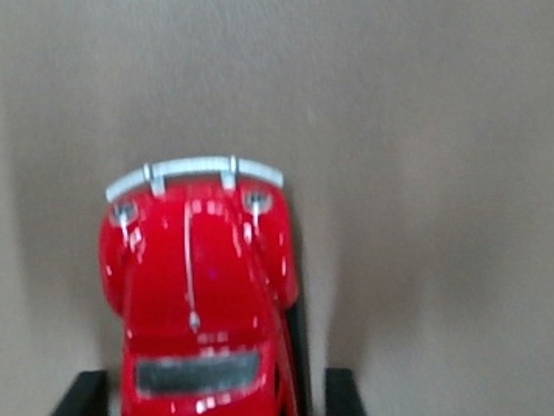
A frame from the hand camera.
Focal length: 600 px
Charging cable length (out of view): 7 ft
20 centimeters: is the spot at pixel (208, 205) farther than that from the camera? No.
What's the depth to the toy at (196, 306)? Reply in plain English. The toy at (196, 306) appears at a camera distance of 13.1 centimeters.
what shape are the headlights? round
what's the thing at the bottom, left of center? It's a red toy car.
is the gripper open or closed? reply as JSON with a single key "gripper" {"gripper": "open"}
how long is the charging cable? The charging cable is 7 ft long.
